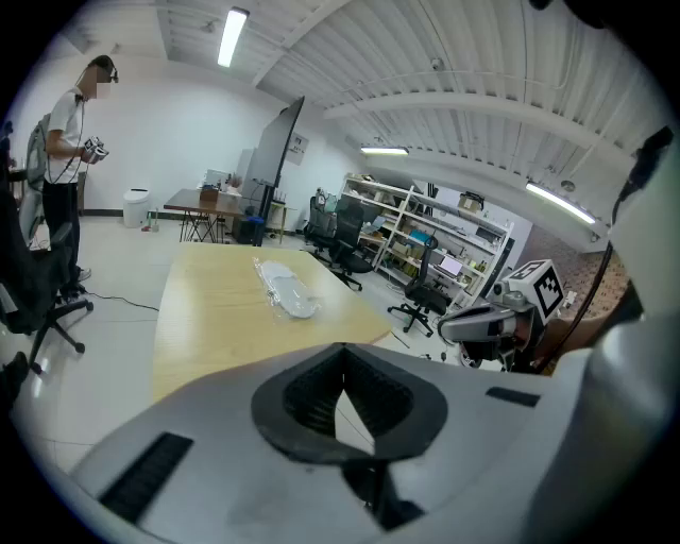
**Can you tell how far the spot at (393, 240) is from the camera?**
3.45 meters.

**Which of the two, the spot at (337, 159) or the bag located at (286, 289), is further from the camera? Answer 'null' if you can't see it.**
The spot at (337, 159).

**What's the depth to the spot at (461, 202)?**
2.38 meters.

